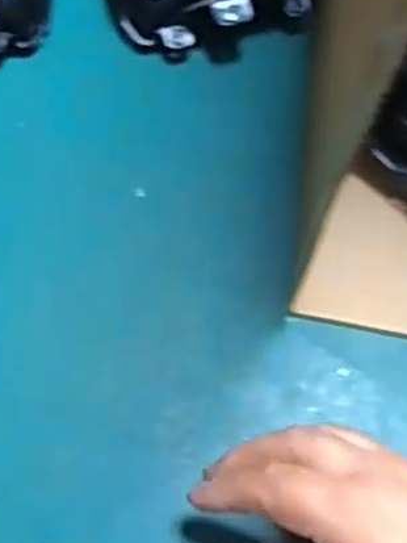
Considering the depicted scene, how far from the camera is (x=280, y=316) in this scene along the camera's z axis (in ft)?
1.44

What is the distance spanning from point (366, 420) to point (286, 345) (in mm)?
53

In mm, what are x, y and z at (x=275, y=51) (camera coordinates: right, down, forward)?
(46, -140, 521)

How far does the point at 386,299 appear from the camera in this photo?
0.45m

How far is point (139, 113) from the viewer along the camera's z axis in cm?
51.1

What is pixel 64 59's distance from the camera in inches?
20.56

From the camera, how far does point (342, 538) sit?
0.33 m

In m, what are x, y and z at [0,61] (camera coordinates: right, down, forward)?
(-0.130, -0.135, 0.515)

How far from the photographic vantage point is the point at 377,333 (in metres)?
0.44

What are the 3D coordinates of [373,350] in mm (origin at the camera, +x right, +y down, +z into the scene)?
(87, 40, 436)

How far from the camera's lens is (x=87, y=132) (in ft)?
1.65

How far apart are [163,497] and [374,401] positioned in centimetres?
11.6

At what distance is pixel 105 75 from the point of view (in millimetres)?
521

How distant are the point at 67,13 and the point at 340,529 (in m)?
0.37

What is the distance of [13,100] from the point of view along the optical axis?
507 millimetres
